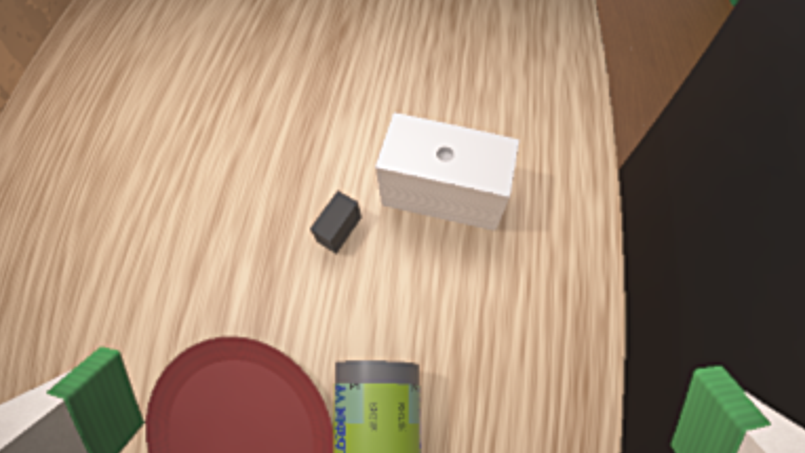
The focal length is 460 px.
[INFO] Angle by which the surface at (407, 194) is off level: 90 degrees
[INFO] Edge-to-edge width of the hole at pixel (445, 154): 0.014 meters
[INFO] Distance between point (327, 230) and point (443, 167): 0.102 meters
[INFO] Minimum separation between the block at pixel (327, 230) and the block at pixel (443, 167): 0.019 meters
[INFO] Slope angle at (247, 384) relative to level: 0 degrees
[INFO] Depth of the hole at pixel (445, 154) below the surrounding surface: 0.008 meters
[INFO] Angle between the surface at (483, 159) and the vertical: 90 degrees
